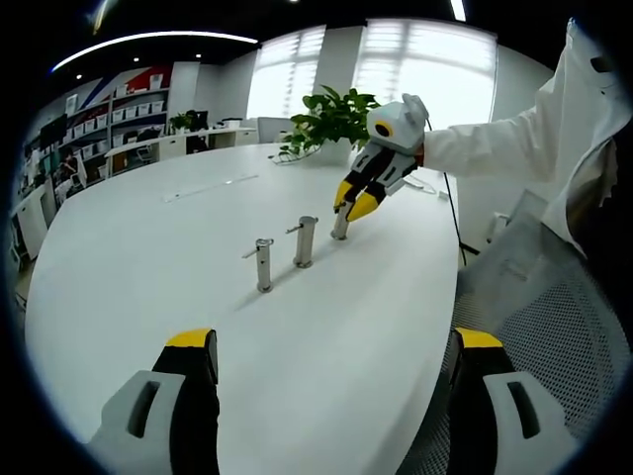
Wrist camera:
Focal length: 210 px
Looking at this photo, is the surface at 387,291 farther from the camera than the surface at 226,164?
No
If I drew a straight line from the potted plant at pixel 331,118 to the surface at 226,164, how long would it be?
17.8 inches
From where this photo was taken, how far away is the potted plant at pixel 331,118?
29.2 inches
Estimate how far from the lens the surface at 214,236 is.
11.6 inches
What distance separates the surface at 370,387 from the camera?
5.8 inches
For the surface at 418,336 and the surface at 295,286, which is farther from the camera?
The surface at 295,286
